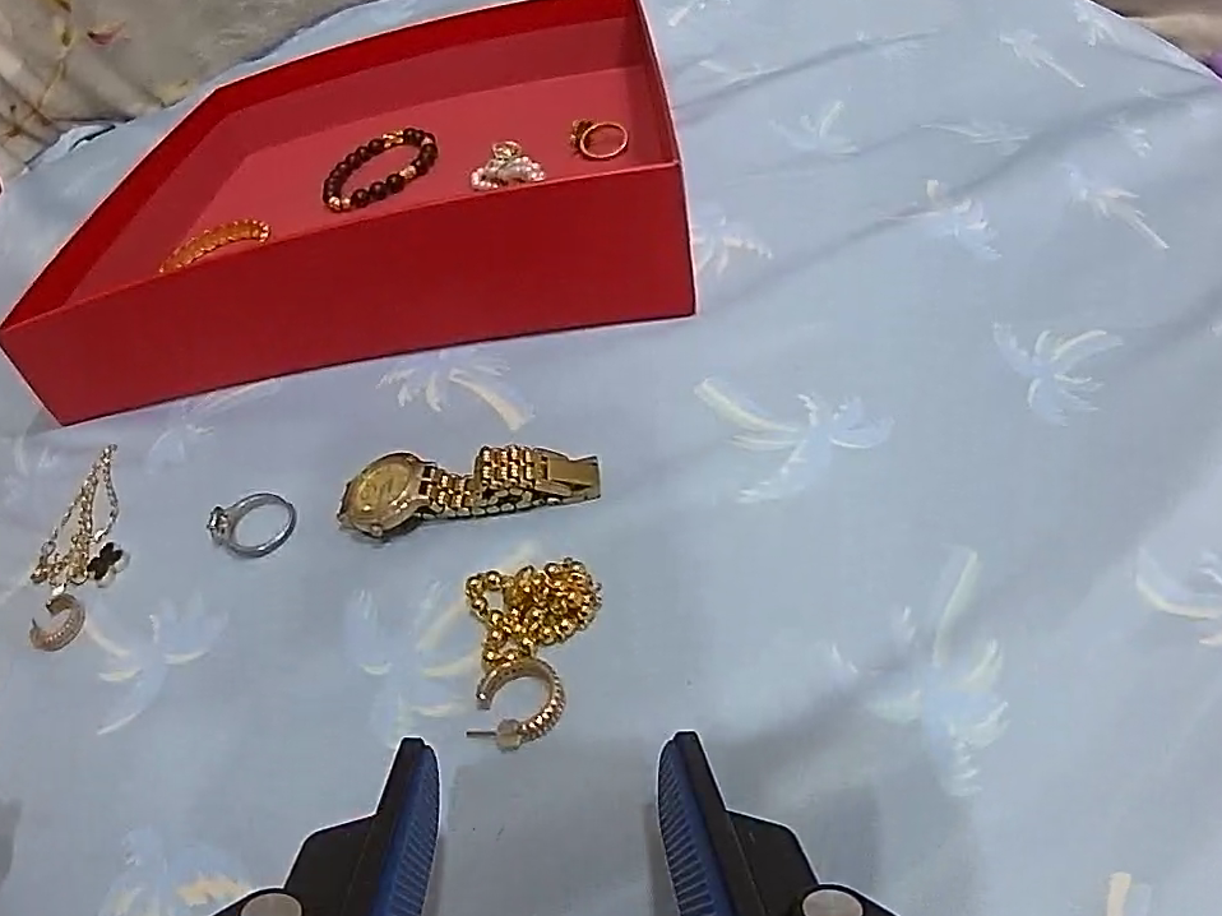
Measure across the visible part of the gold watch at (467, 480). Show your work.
Real size ≈ 6.3 cm
Edge pixels: (340, 505), (590, 457)
Size in pixels = √((590 − 340)² + (505 − 457)²) = 255 px
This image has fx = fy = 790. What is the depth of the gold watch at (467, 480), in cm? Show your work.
Depth = focal length × real size / size in pixels = 790 × 6.3 / 255 = 19.5 cm
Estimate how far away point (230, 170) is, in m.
0.381
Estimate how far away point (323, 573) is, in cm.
18.8
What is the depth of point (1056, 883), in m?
0.109
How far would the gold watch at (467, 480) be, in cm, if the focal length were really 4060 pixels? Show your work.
Depth = focal length × real size / size in pixels = 4060 × 6.3 / 255 = 100.3 cm
